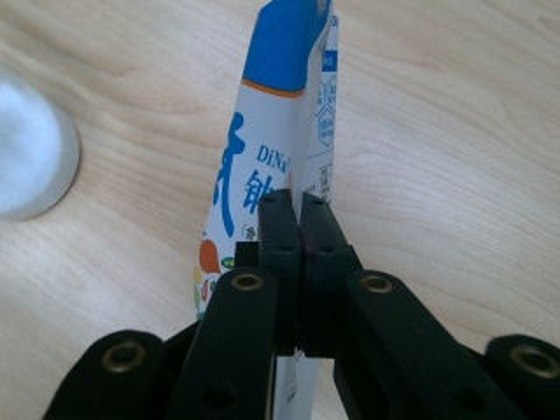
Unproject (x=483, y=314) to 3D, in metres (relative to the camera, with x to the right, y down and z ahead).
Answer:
(0.116, 0.060, 0.224)

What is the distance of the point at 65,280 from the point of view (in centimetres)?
21.8

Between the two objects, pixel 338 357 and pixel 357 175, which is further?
pixel 357 175

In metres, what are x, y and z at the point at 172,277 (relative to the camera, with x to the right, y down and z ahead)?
(-0.063, 0.040, 0.220)

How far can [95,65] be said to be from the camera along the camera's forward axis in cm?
23.5

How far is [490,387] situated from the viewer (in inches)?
2.01

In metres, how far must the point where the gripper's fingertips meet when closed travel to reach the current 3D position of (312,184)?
0.027

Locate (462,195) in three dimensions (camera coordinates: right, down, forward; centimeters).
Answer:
(10.9, -0.9, 23.3)

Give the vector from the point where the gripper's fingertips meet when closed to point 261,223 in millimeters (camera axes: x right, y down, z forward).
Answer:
(-7, -3, -18)

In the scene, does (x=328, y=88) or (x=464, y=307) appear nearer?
(x=328, y=88)

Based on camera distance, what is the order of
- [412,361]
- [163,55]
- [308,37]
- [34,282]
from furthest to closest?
[163,55]
[34,282]
[308,37]
[412,361]

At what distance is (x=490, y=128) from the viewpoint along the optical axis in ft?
0.783

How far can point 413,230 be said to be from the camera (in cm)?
22.9

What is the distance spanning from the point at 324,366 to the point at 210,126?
0.512 ft

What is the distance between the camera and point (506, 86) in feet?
0.795

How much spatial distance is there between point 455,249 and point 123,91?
22.4cm

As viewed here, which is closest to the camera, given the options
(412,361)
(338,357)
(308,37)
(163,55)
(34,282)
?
(412,361)

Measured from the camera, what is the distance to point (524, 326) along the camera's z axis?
224 mm

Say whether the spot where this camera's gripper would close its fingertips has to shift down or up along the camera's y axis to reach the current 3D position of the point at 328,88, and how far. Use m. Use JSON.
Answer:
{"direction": "up", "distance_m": 0.048}

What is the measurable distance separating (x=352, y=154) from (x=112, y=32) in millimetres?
172

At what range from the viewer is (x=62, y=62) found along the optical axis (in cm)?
23.4

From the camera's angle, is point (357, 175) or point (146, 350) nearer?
point (146, 350)

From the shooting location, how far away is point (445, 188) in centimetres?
23.3

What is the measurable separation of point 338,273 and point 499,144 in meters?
0.205

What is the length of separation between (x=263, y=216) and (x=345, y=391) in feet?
0.148

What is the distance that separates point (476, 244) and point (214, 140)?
0.168 metres

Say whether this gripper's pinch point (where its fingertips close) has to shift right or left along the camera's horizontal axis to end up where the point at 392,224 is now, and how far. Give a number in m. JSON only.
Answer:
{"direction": "right", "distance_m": 0.064}
